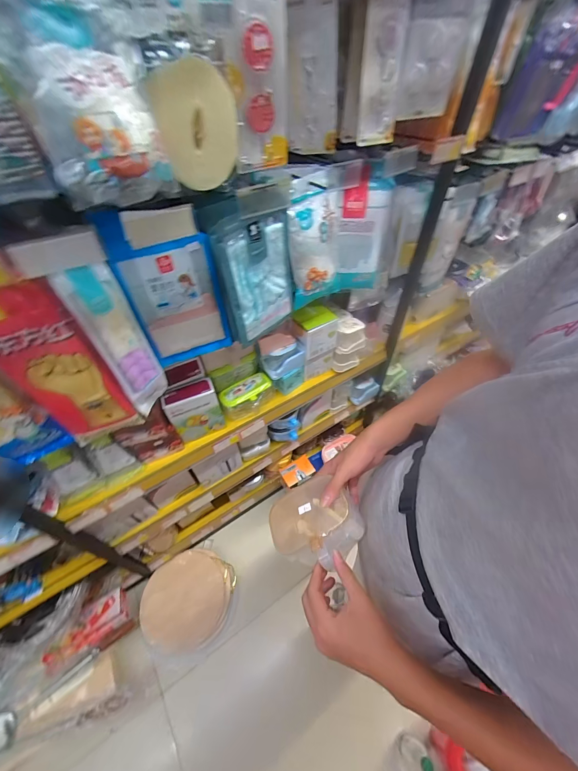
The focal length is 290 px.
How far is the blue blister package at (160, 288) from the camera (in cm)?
58.4
